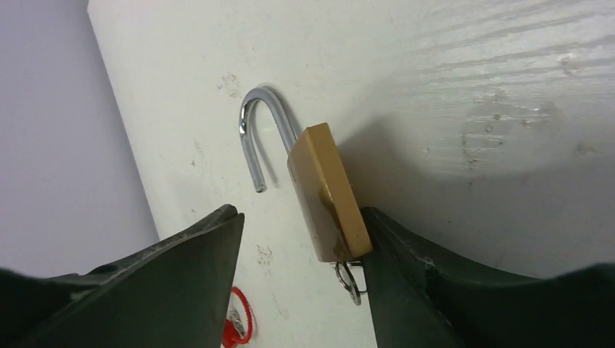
- the brass padlock left or right of hand: right
